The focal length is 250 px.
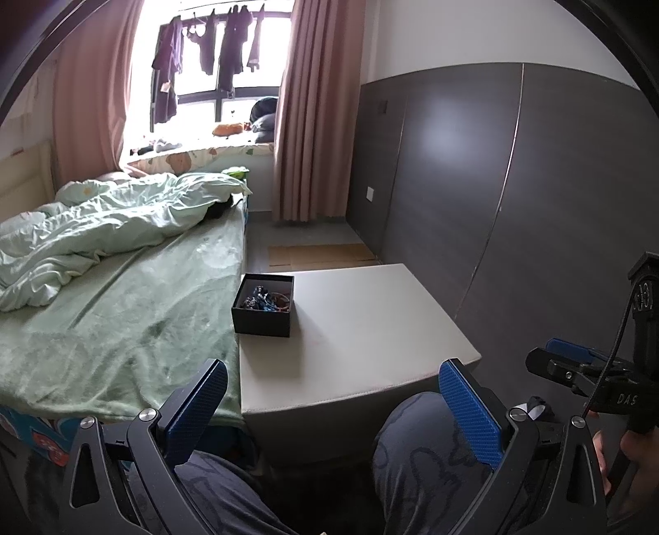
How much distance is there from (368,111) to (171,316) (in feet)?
5.634

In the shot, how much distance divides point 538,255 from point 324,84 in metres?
1.635

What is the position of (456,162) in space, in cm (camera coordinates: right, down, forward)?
(49.5, -49.1, 83.4)

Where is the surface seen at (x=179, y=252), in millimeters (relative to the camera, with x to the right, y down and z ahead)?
(-452, -99, 654)

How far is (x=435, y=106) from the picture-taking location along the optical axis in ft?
2.812

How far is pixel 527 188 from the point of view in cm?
55.2

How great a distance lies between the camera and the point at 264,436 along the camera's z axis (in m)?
0.364

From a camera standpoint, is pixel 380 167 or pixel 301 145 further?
pixel 301 145

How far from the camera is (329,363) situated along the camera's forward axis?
0.407 metres

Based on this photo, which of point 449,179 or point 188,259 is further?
point 449,179

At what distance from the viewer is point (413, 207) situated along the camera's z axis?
46.19 inches

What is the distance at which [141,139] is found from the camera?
1720 millimetres

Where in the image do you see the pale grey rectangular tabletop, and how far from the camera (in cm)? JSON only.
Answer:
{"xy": [370, 328], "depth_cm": 48.6}

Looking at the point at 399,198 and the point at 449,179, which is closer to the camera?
the point at 449,179

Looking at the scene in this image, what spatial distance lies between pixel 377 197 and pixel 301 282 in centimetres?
113.7

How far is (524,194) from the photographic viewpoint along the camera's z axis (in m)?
0.571

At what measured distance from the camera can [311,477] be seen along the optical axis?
0.565m

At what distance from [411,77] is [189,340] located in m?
1.481
